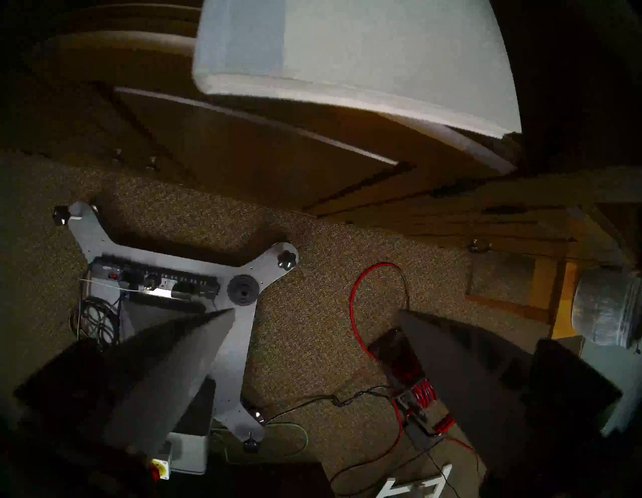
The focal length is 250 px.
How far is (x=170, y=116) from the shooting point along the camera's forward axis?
0.212m

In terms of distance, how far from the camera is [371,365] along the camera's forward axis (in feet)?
3.335

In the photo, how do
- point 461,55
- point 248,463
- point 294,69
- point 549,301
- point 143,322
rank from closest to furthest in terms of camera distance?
point 294,69 → point 461,55 → point 143,322 → point 549,301 → point 248,463

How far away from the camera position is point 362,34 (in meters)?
0.107

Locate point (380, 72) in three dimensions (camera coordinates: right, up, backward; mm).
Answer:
(31, 86, -111)

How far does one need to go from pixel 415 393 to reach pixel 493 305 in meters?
0.543

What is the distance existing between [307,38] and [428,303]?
1155mm

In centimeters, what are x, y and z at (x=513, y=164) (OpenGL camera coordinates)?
(16.2, 6.8, -17.8)

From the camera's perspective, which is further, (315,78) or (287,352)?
(287,352)

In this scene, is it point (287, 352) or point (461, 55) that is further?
point (287, 352)

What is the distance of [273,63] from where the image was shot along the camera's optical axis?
9.8cm

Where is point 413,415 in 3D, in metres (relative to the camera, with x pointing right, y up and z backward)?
(0.381, -0.661, -0.873)

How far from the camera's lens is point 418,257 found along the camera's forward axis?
1044 millimetres

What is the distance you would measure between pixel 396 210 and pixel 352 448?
1167 mm

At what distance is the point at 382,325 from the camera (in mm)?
1019

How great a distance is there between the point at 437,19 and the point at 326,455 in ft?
4.577

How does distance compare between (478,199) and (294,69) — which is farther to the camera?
(478,199)

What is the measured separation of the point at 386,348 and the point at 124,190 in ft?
3.767

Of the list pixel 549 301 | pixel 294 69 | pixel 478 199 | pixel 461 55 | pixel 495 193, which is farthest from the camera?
pixel 549 301

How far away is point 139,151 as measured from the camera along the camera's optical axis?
35.6 cm

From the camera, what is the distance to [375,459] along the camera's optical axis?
41.81 inches

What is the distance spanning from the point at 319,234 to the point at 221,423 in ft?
2.724

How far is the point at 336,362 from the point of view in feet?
3.197
